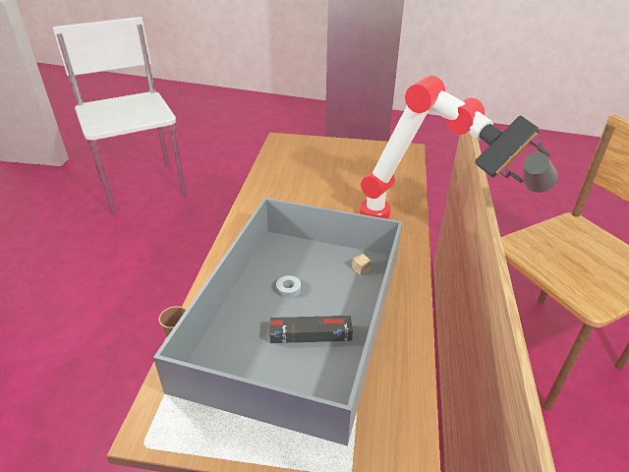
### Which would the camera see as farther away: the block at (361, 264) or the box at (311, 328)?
block

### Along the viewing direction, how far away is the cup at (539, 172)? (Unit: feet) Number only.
3.7

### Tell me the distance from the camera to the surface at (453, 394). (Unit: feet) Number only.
5.0

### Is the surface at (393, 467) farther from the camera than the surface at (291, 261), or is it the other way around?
surface at (291, 261)

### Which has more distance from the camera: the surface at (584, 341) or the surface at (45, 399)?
surface at (45, 399)

